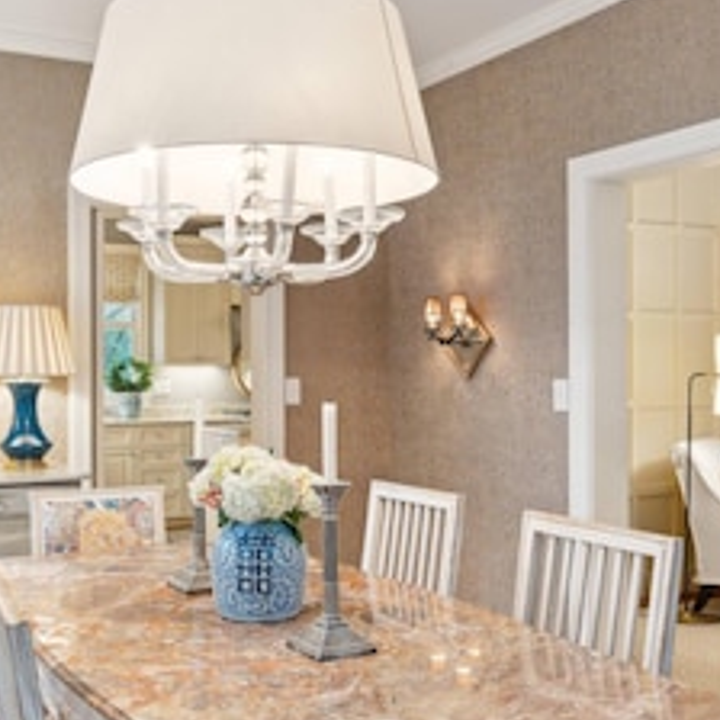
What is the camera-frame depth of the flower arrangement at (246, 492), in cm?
206.8
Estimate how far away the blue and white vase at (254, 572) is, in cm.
211.3
